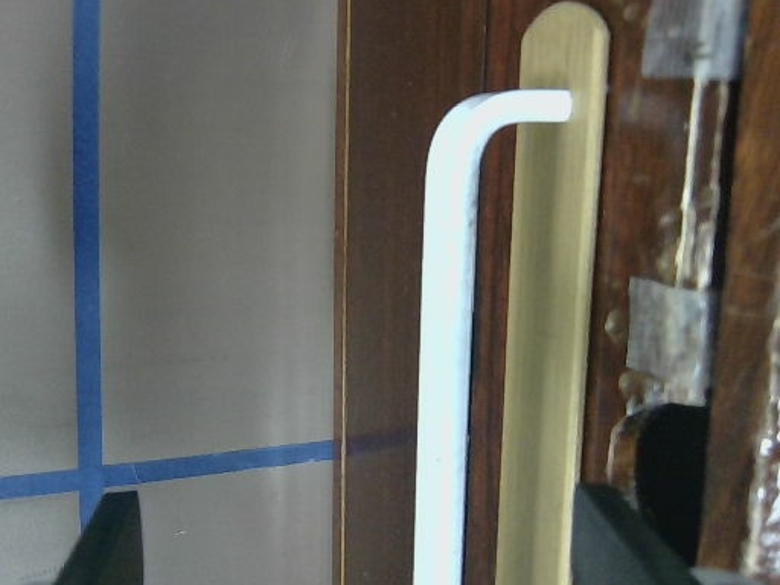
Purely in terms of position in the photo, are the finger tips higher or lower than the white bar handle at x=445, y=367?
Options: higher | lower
lower
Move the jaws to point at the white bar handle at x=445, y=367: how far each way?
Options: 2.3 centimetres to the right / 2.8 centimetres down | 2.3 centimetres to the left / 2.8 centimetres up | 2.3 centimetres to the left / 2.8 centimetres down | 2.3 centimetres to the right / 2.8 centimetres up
2.3 centimetres to the right / 2.8 centimetres up
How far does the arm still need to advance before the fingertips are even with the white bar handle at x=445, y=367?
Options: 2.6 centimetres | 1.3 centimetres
1.3 centimetres
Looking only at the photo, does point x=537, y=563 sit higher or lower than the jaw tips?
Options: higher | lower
lower
